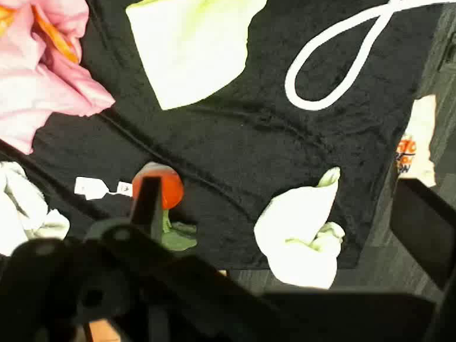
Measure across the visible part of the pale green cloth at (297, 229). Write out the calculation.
Physical size ~ 16.2 cm
Opposite edges: (254, 233), (340, 227)
Size in pixels = sqrt((340 - 254)**2 + (233 - 227)**2) = 86 px
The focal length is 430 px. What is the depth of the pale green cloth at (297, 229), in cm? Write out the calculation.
Distance = focal length * physical size / size in pixels = 430 * 16.2 / 86 = 81.0 cm
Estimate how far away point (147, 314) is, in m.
0.099
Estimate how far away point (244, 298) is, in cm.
8.5
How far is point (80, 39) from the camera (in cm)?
60.5
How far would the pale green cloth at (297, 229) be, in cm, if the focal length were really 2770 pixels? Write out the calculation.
Distance = focal length * physical size / size in pixels = 2770 * 16.2 / 86 = 521.8 cm
